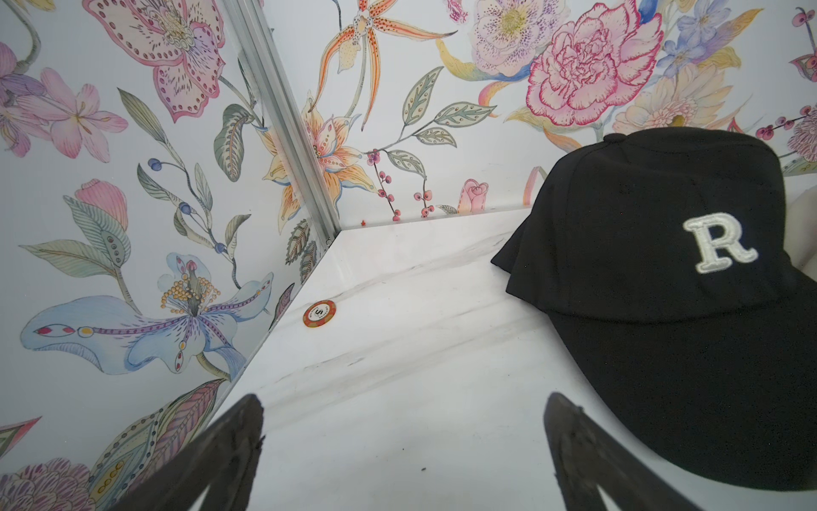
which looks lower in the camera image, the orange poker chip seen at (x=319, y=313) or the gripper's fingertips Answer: the gripper's fingertips
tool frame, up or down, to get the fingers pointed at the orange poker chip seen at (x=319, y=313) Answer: down
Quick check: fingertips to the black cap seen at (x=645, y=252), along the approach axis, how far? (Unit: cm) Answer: 10.9 centimeters
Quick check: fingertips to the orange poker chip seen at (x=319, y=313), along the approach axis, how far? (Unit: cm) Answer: 20.6 centimeters
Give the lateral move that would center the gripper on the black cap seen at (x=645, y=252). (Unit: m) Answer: 0.162 meters right
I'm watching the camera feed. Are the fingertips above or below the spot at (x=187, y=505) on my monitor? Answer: above
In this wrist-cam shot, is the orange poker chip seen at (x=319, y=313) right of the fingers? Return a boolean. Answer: false
